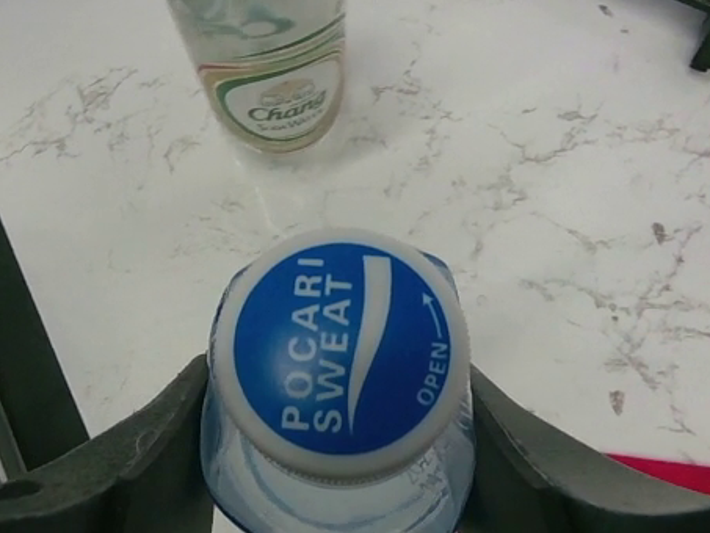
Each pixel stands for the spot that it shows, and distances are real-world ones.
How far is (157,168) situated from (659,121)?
10.00 inches

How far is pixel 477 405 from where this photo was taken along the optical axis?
11.1 cm

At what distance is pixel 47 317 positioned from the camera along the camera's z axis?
0.925ft

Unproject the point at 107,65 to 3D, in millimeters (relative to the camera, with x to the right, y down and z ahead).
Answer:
(-129, -105, 319)

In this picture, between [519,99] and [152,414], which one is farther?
[519,99]

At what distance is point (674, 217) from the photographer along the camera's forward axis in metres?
0.301

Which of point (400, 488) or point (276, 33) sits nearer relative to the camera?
point (400, 488)

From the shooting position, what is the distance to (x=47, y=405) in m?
0.274

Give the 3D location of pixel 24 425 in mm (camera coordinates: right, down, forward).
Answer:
(-151, 72, 272)

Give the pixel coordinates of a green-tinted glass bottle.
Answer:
[257, 19]

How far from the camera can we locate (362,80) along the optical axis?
1.046ft

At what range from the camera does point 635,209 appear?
301 mm

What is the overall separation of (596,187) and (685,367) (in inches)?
3.72

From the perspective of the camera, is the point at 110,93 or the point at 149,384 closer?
the point at 149,384

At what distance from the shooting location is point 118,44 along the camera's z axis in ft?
1.058

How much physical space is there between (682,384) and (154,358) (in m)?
0.241

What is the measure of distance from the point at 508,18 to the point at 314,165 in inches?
5.25

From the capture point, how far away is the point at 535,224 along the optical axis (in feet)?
0.978

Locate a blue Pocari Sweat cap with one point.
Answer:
(340, 348)
